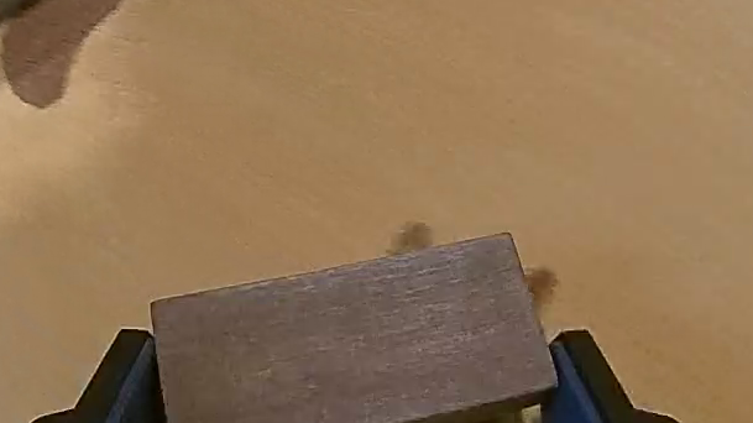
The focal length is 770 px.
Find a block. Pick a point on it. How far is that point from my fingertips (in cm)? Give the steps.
Where the fingertips would meet: at (367, 358), depth ≈ 12.9 cm
Block: at (380, 349), depth ≈ 11.1 cm
Forward = object depth − fingertip depth = 11.1 − 12.9 = -1.8 cm
Right of the fingertips ≈ 0.2 cm
Down from the fingertips ≈ -0.7 cm
Straight-line distance = √(forward² + right² + down²) = √((-1.8)² + 0.2² + (-0.7)²) = 1.9 cm
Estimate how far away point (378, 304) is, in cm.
11.5
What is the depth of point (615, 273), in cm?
14.4
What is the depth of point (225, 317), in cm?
11.5
